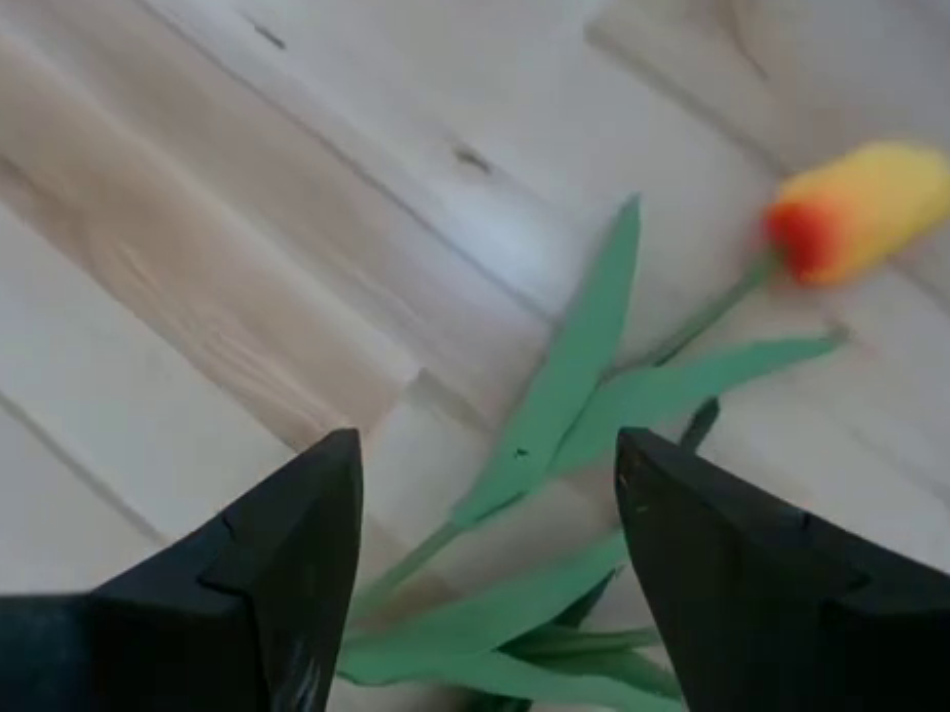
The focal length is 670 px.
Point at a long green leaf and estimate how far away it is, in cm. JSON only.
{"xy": [579, 356], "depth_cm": 19.6}
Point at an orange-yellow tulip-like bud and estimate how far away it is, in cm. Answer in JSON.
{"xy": [850, 210], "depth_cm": 17.3}
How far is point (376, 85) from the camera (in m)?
0.210
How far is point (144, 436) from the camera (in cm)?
20.2
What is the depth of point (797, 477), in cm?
19.1
